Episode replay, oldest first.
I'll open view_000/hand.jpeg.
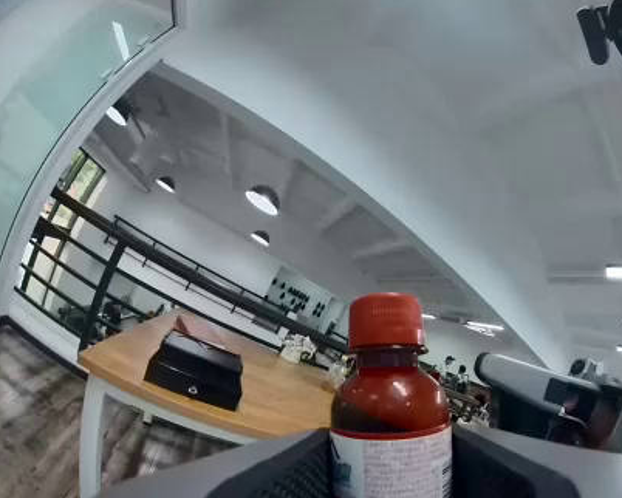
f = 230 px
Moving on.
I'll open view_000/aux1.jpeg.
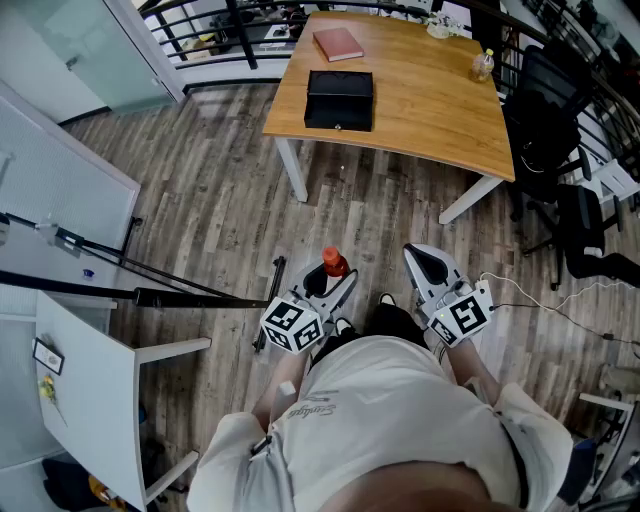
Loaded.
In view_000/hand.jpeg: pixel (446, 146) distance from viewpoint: 2.3 m
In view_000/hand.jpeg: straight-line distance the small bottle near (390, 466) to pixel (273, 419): 0.7 m
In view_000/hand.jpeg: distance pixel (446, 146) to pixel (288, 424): 2.9 m
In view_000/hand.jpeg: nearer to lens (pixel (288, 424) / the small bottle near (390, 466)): the small bottle near (390, 466)
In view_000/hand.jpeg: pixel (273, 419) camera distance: 0.6 m
